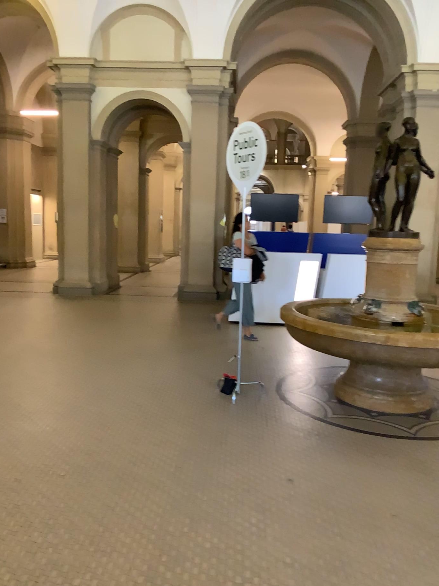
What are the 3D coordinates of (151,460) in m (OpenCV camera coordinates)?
(-0.45, 1.10, 3.39)

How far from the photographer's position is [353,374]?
471 centimetres

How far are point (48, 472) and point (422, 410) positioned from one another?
2986 mm

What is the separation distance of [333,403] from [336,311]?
0.81 m

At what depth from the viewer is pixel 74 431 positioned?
3.77 meters

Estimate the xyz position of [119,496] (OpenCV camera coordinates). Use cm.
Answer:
(-57, 116, 294)

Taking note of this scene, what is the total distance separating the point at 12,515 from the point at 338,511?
176 cm

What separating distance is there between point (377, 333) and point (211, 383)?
5.69 ft

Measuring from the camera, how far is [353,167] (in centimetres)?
495

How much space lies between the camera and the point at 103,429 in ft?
12.6

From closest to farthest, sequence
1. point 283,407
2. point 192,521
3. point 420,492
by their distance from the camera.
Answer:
point 192,521 → point 420,492 → point 283,407

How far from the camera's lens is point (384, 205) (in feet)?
15.2

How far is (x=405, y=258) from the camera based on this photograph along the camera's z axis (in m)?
4.57

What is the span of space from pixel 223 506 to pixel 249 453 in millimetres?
703

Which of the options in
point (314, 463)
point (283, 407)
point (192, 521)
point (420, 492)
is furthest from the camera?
point (283, 407)

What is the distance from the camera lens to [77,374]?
501 centimetres

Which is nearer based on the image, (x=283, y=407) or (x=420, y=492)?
(x=420, y=492)

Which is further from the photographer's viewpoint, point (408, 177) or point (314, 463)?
point (408, 177)

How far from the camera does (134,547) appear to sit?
8.22 feet

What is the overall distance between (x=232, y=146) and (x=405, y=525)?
11.0 ft

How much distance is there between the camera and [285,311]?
4.63 m

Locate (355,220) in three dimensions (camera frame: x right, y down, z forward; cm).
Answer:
(128, -68, 481)

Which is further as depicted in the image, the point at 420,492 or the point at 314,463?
the point at 314,463
